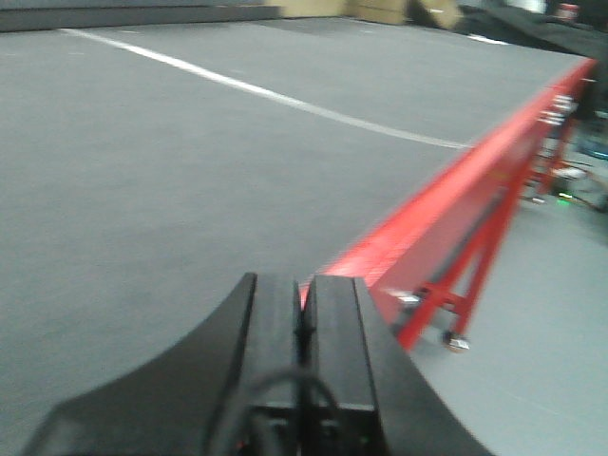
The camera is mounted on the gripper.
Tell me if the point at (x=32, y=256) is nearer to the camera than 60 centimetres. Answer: Yes.
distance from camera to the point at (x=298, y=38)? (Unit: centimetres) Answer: 128.3 centimetres.
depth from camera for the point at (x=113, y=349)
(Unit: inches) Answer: 10.4 inches.
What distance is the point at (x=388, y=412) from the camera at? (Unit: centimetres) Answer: 7.3 centimetres.
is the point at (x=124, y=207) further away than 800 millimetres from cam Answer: No.
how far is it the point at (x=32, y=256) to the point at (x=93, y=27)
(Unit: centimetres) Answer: 93.0 centimetres.
